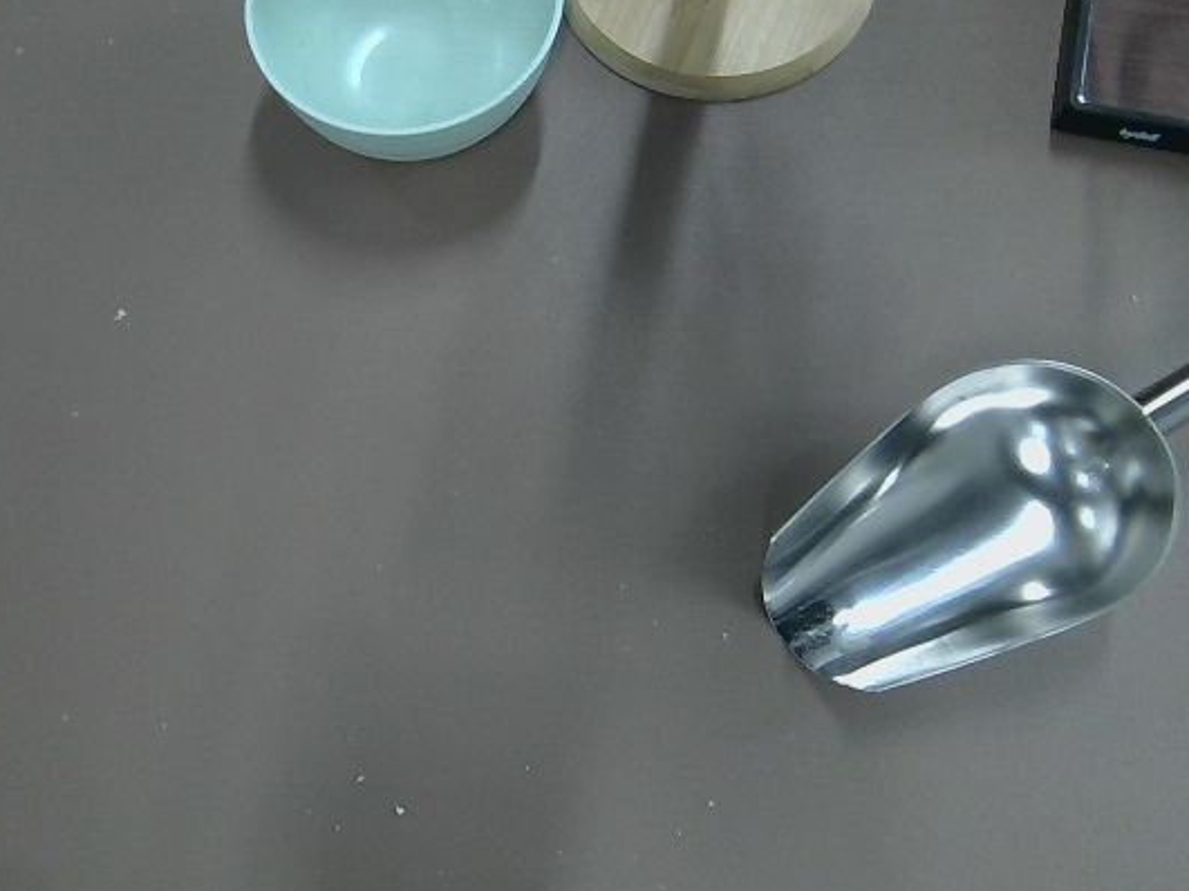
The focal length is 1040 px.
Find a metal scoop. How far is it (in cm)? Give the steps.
Pixel: (1013, 507)
Endpoints: (941, 389), (1031, 640)
Apparent span = sqrt((1031 - 941)**2 + (640 - 389)**2) = 267 px
True span ~ 9.7 cm
Distance from the camera = focal length * true span / apparent span = 1040 * 9.7 / 267 = 37.8 cm
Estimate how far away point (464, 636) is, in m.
0.41
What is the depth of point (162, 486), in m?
0.44
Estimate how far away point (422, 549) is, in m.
0.43
